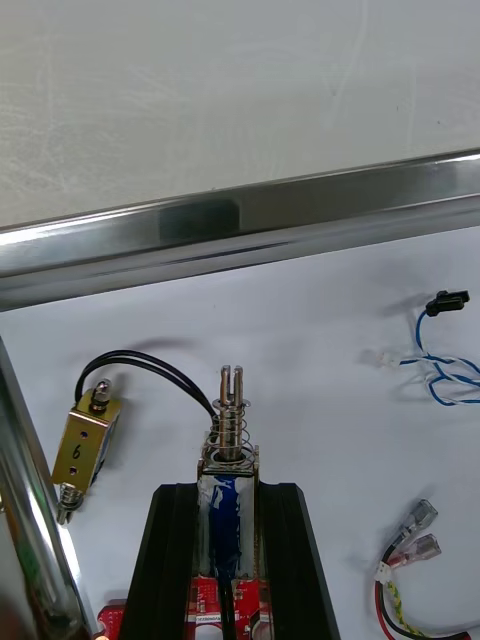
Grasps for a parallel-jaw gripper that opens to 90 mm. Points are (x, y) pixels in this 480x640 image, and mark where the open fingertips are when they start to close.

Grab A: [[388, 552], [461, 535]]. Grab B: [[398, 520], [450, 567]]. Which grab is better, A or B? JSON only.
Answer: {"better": "B", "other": "slips"}

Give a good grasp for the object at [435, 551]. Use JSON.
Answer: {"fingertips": [[385, 507], [457, 581]]}

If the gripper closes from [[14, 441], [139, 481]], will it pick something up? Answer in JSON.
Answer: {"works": true}

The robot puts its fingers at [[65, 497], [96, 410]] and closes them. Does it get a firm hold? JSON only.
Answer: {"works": false, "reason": "too_narrow"}

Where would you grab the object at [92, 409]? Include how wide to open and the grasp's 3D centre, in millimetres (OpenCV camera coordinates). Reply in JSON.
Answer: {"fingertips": [[29, 438], [129, 470]], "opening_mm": 37, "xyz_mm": [-53, 52, 139]}

